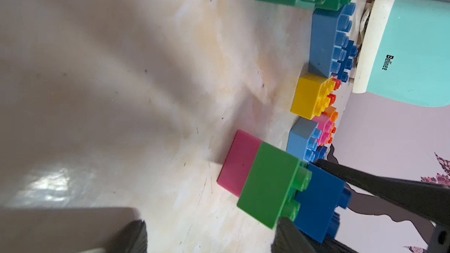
Operator: Which way — left or right — should the gripper slide to avoid the pink brick @ (x=245, y=145)?
[a] left
[b] right
Robot: a
Operator: Is the offset between the lego @ (x=278, y=178) and the gripper's pointing line larger than 20 mm?
[a] Yes
[b] No
Robot: a
